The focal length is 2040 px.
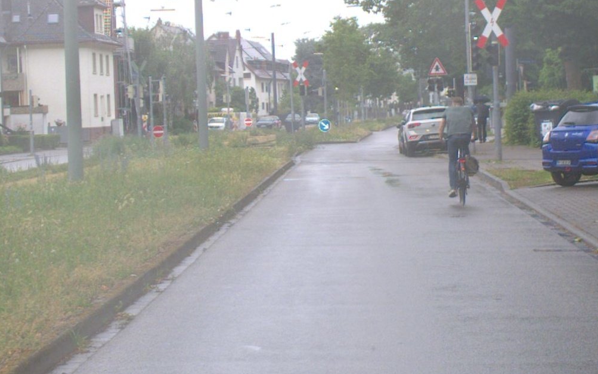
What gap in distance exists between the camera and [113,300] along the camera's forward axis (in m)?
15.8

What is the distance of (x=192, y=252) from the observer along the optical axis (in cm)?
2134

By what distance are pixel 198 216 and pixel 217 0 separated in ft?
123

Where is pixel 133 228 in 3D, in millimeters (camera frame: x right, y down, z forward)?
(-1693, 427, 20952)

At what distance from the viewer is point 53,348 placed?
12286 mm

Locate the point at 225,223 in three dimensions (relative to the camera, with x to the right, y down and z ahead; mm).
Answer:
(-936, 462, 25927)

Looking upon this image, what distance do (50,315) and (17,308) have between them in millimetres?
239

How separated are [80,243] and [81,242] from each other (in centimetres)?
7

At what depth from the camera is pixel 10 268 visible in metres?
16.1

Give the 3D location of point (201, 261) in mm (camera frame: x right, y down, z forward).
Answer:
(-1019, 771, 21353)

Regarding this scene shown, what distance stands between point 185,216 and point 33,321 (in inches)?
463

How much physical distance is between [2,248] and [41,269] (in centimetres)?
91

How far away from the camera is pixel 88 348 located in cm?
1350

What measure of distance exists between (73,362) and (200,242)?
32.1ft

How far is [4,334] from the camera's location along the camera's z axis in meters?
12.6

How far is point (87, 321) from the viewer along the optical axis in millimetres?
14206

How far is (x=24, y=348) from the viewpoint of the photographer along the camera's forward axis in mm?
12065

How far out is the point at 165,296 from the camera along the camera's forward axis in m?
17.4
